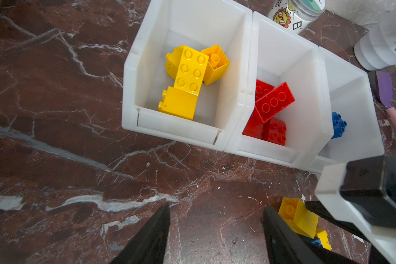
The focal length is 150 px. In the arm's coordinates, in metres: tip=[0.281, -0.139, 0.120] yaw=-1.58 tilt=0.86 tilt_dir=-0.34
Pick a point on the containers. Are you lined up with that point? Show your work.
Containers: at (178, 131)
Where the gripper would land if it went straight down: (184, 198)
Gap right in the picture: about -0.019 m
Gap up in the picture: about 0.070 m
Picture right, in the arm's axes = (cos(yaw), sin(yaw)) = (cos(-1.58), sin(-1.58)) = (-0.009, -1.000)
Picture up, in the arm's axes = (-sin(yaw), cos(yaw)) = (1.000, -0.009)
Move = gap right * picture right + gap up * picture up = -0.019 * (-0.009, -1.000) + 0.070 * (1.000, -0.009) = (0.070, 0.018) m
Goal = tip + move = (0.281, -0.139) + (0.070, 0.018) = (0.351, -0.121) m
Distance to move = sqrt(0.070^2 + 0.018^2) = 0.072 m
Lined up (within 0.02 m)? 0.072 >= 0.02, so no
